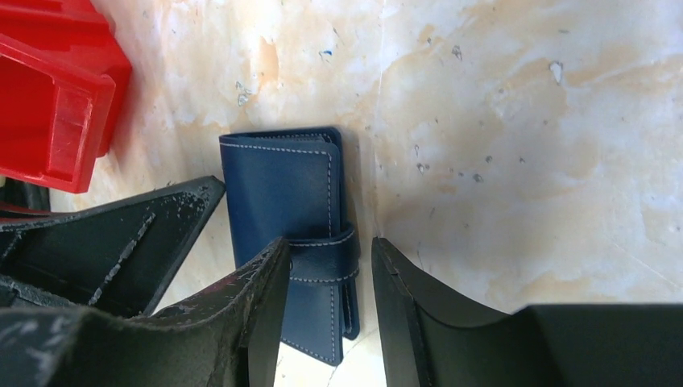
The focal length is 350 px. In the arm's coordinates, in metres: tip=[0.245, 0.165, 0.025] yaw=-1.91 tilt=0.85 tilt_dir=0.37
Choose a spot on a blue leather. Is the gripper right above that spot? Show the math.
Blue leather: at (283, 165)
Where the gripper would land: (332, 243)
Error right in the image ≈ -0.028 m
Error up in the image ≈ 0.031 m
Image right, in the arm's axes = (cos(yaw), sin(yaw)) = (cos(-1.91), sin(-1.91)) = (-0.333, -0.943)
Image up, in the arm's axes = (-sin(yaw), cos(yaw)) = (0.943, -0.333)
Move = error right × image right + error up × image up = -0.028 × (-0.333, -0.943) + 0.031 × (0.943, -0.333) = (0.039, 0.016) m
New position = tip + move = (0.245, 0.165) + (0.039, 0.016) = (0.284, 0.181) m
Length of the move = √(0.039² + 0.016²) = 0.042 m
Lined up (within 0.02 m)? 0.042 ≥ 0.02, so no
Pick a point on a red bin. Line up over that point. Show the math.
Red bin: at (64, 64)
Where the gripper would land: (332, 243)
Error right in the image ≈ -0.164 m
Error up in the image ≈ 0.079 m
Image right, in the arm's axes = (cos(yaw), sin(yaw)) = (cos(-1.91), sin(-1.91)) = (-0.333, -0.943)
Image up, in the arm's axes = (-sin(yaw), cos(yaw)) = (0.943, -0.333)
Move = error right × image right + error up × image up = -0.164 × (-0.333, -0.943) + 0.079 × (0.943, -0.333) = (0.129, 0.128) m
New position = tip + move = (0.245, 0.165) + (0.129, 0.128) = (0.374, 0.293) m
Length of the move = √(0.129² + 0.128²) = 0.182 m
Already lined up (within 0.02 m)? 0.182 ≥ 0.02, so no
